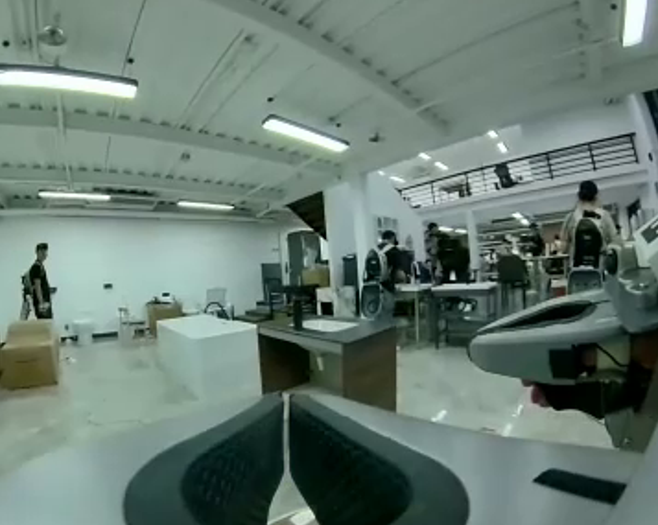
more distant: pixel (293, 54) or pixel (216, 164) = Pixel (216, 164)
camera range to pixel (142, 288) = 4.83 m
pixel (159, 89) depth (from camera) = 2.16 m
